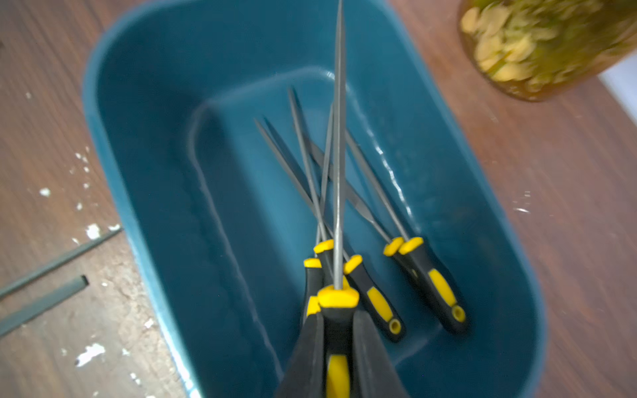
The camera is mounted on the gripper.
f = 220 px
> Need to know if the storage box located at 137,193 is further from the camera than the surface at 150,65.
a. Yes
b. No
b
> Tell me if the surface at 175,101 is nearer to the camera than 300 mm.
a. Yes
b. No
a
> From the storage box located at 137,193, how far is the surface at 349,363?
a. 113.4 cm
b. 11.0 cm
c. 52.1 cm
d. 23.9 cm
b
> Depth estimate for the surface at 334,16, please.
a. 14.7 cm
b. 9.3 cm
a
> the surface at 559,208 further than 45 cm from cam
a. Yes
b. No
b
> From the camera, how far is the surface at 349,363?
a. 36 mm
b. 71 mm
b
